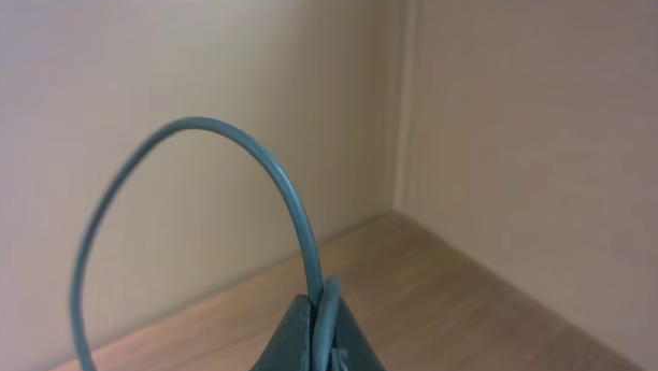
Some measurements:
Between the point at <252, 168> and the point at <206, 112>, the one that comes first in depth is the point at <206, 112>.
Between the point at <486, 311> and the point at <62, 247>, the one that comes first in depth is the point at <62, 247>.
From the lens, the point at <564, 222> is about 20.3in away.
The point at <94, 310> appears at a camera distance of 20.1in.
